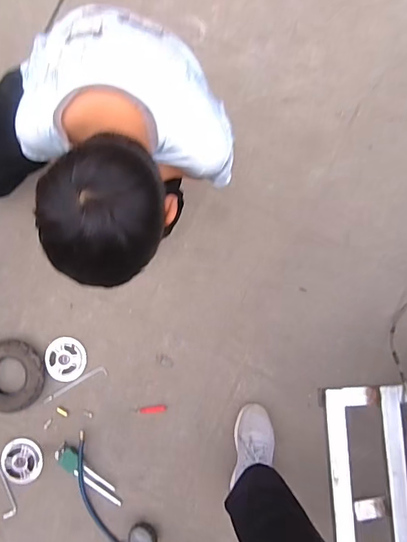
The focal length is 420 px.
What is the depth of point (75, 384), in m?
1.114
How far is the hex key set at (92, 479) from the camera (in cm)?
108.0
